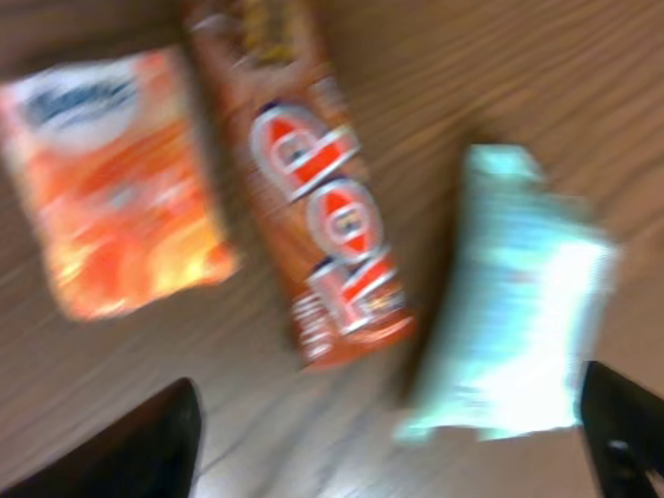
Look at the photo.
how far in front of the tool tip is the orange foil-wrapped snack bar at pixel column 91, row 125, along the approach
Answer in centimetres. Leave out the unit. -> 6.4
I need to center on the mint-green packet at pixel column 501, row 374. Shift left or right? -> right
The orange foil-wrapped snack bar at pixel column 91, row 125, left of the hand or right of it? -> left
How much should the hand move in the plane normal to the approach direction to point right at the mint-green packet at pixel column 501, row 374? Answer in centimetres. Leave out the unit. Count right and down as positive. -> 5.1, 5.6
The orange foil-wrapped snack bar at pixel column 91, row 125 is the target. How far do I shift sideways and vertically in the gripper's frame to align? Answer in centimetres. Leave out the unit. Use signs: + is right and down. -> -8.6, -4.8
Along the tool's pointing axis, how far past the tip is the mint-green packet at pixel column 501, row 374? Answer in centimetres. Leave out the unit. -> 7.8
